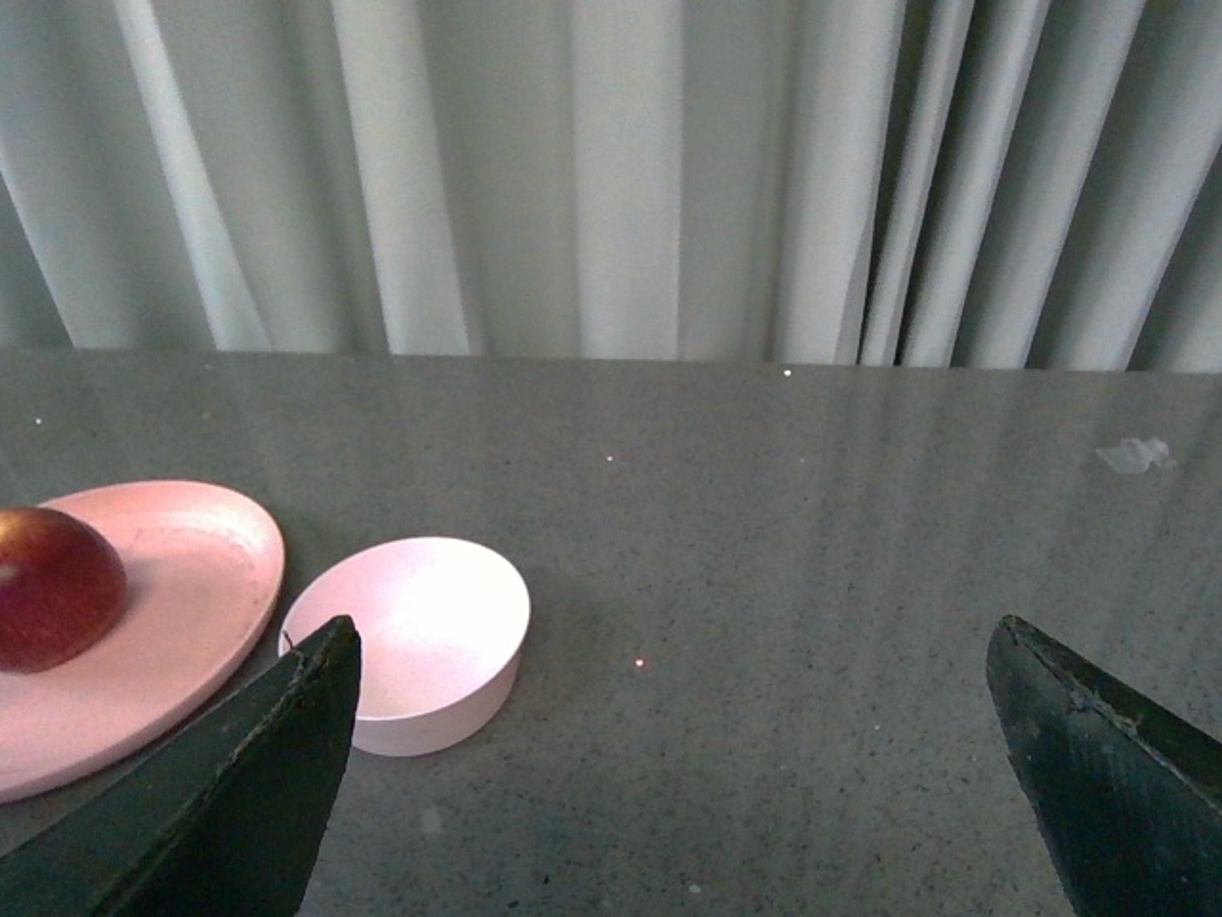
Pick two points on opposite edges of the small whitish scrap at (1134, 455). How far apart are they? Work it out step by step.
Real size ≈ 5.3 cm
Opposite edges: (1100, 455), (1169, 455)
Size in pixels = 1169 - 1100 = 69 px
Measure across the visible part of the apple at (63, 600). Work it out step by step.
Real size ≈ 7.8 cm
Opposite edges: (63, 512), (63, 660)
Size in pixels = 660 - 512 = 148 px
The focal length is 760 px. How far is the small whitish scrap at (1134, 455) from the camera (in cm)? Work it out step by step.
Depth = focal length * real size / size in pixels = 760 * 5.3 / 69 = 58.4 cm
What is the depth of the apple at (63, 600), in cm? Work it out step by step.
Depth = focal length * real size / size in pixels = 760 * 7.8 / 148 = 40.1 cm
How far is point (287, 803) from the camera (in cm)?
8.2
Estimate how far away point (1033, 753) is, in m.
0.091
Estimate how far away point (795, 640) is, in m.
0.420
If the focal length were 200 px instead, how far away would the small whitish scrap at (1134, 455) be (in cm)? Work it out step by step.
Depth = focal length * real size / size in pixels = 200 * 5.3 / 69 = 15.4 cm
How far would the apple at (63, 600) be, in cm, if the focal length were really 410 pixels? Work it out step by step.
Depth = focal length * real size / size in pixels = 410 * 7.8 / 148 = 21.6 cm
